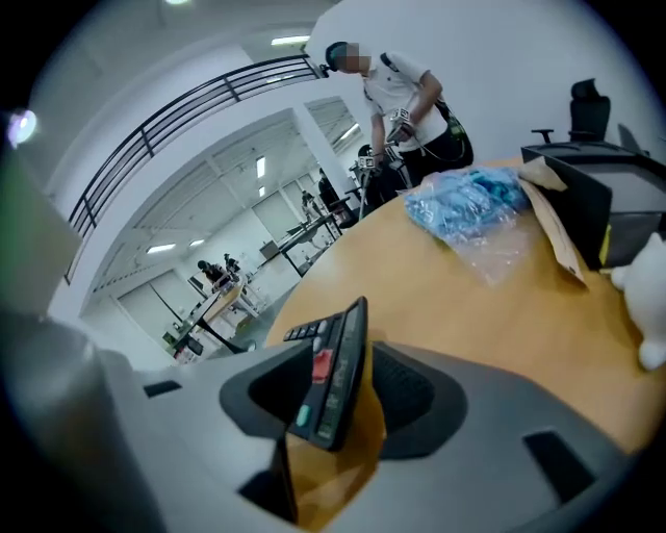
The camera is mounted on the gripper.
(1) Let me know whether pixel x=306, y=134 is farther from the camera than 4000 mm.
Solution: no
(2) How far is pixel x=258, y=149 located from pixel x=449, y=250 in millimetres?
Solution: approx. 3781 mm
(3) depth from camera for pixel x=406, y=316
Measure in millimetres.
Solution: approx. 144 mm
(4) Compute the depth of pixel x=454, y=176 in camera coordinates. Measure in millimetres.
Solution: approx. 218 mm
